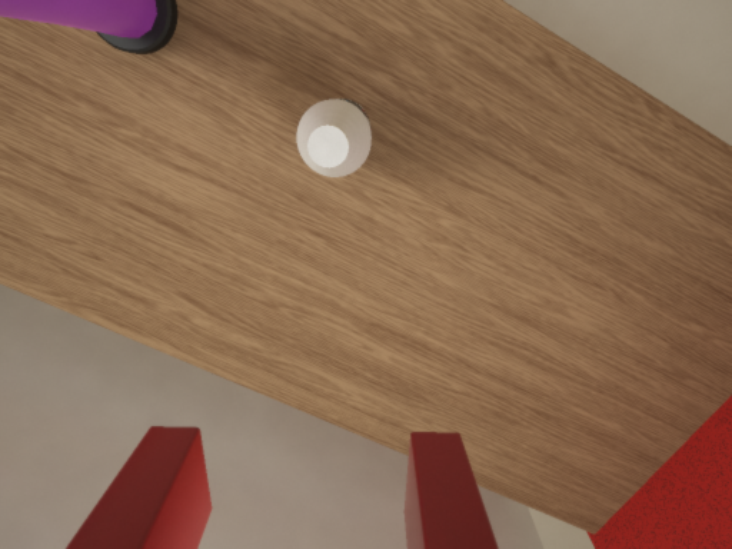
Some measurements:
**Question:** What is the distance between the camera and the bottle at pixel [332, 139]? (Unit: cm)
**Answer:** about 33.1 cm

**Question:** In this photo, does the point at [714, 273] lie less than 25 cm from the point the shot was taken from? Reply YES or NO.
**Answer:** NO

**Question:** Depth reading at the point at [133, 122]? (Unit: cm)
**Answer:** about 52.1 cm

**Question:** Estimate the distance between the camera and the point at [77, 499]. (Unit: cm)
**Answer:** about 53.9 cm

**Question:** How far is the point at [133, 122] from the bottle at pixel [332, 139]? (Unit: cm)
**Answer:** about 31.8 cm

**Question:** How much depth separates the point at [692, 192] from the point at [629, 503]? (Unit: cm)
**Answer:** about 17.5 cm

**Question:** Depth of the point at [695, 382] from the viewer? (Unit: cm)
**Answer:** about 64.6 cm

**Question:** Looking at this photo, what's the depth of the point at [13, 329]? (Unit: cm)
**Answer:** about 70.6 cm

